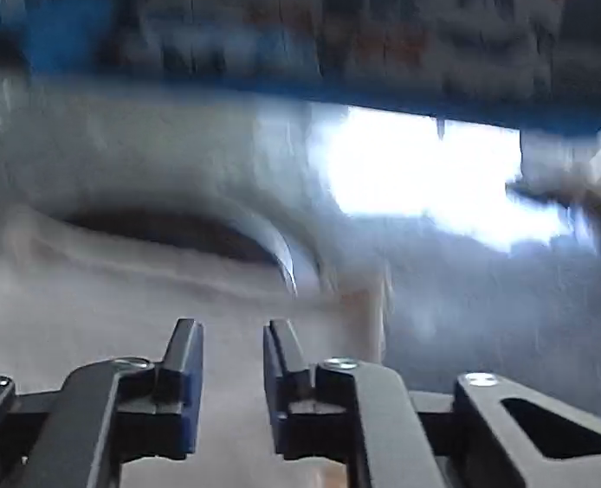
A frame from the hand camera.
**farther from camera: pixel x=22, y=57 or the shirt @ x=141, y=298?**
Pixel x=22, y=57

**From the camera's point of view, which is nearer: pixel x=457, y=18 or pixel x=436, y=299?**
Pixel x=436, y=299

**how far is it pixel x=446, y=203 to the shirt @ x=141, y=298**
0.26 metres

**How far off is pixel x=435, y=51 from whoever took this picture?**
1.78 metres

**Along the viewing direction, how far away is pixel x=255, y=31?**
1.86 metres

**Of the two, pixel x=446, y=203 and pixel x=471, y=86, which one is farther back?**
Pixel x=471, y=86

